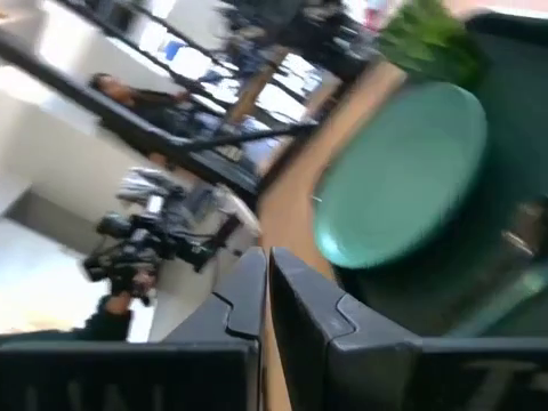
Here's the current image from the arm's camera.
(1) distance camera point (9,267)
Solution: 307 cm
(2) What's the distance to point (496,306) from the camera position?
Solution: 31 cm
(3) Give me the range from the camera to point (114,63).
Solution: 327 cm
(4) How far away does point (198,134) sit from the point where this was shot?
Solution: 200 cm
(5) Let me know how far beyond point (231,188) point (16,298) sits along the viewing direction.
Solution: 210 cm
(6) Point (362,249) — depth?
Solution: 46 cm
